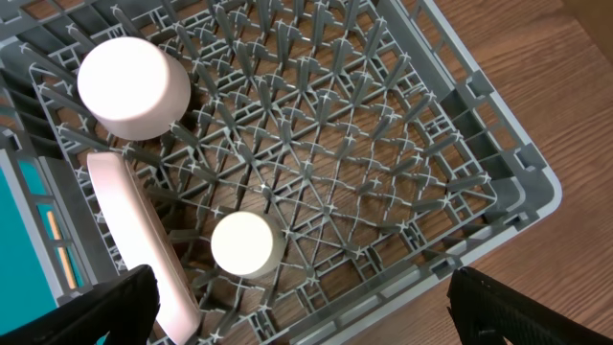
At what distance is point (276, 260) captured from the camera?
0.309 meters

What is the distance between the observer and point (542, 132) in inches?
16.99

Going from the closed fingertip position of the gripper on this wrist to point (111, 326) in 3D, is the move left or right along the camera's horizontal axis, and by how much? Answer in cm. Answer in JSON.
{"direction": "left", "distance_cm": 4.6}

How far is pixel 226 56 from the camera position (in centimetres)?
42.7

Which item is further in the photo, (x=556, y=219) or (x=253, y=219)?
(x=556, y=219)

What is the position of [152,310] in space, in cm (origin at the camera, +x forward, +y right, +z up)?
(9.2, -4.5, -4.2)

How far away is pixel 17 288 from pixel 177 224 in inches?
7.93

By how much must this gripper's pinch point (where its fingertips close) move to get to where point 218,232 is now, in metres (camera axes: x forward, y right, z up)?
(0.194, -0.079, -0.022)

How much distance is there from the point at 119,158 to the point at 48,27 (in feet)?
0.895

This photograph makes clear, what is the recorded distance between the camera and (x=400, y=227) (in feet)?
1.241

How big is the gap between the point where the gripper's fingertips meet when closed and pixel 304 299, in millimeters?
311

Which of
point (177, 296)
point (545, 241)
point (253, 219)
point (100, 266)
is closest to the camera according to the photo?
point (177, 296)

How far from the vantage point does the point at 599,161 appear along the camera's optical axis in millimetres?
425

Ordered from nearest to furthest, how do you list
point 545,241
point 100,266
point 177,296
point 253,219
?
point 177,296
point 253,219
point 100,266
point 545,241

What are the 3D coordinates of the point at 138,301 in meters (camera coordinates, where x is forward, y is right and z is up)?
(0.084, -0.045, -0.036)

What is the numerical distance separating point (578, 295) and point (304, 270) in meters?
0.352

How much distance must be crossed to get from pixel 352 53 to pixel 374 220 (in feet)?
0.752

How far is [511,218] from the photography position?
0.332 m

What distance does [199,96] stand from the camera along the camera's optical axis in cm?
42.2

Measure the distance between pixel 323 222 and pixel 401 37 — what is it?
268 mm

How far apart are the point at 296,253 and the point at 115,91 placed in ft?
0.903

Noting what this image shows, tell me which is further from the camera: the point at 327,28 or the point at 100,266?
the point at 327,28

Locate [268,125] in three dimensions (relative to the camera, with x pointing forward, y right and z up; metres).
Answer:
(0.418, -0.047, 0.062)

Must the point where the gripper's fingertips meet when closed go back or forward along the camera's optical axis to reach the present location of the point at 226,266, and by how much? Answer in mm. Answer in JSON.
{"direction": "forward", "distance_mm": 188}

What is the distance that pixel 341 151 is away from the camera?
0.386 m

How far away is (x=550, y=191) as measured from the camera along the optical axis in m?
0.319
